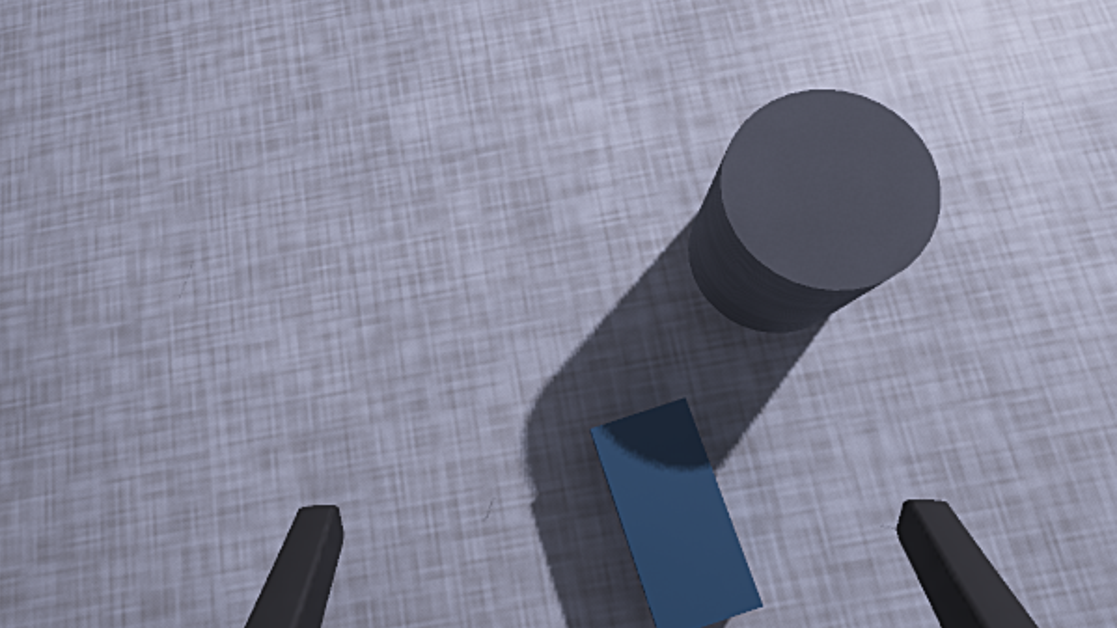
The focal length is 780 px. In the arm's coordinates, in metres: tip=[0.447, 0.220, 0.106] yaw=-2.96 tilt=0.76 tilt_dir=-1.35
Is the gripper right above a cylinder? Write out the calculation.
Cylinder: pixel (812, 209)
Where the gripper would land if lowered straight down: (601, 493)
Offset right in the picture ≈ 0.051 m
Offset up in the picture ≈ 0.067 m
Picture right, in the arm's axes = (cos(yaw), sin(yaw)) = (cos(-2.96), sin(-2.96)) = (-0.984, -0.181)
Picture up, in the arm's axes = (-sin(yaw), cos(yaw)) = (0.181, -0.984)
Move = offset right × picture right + offset up × picture up = 0.051 × (-0.984, -0.181) + 0.067 × (0.181, -0.984) = (-0.038, -0.075) m
Target = tip + move = (0.447, 0.220) + (-0.038, -0.075) = (0.409, 0.145) m
Length of the move = √((-0.038)² + (-0.075)²) = 0.084 m
Lined up (within 0.02 m)? 0.084 ≥ 0.02, so no
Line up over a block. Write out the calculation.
Block: pixel (674, 520)
Where the gripper would land if lowered straight down: (601, 493)
Offset right in the picture ≈ 0.018 m
Offset up in the picture ≈ -0.006 m
Picture right, in the arm's axes = (cos(yaw), sin(yaw)) = (cos(-2.96), sin(-2.96)) = (-0.984, -0.181)
Picture up, in the arm's axes = (-sin(yaw), cos(yaw)) = (0.181, -0.984)
Move = offset right × picture right + offset up × picture up = 0.018 × (-0.984, -0.181) + (-0.006) × (0.181, -0.984) = (-0.019, 0.003) m
Target = tip + move = (0.447, 0.220) + (-0.019, 0.003) = (0.428, 0.223) m
Length of the move = √((-0.019)² + 0.003²) = 0.019 m
Lined up before moving (within 0.02 m)? 0.019 < 0.02, so yes
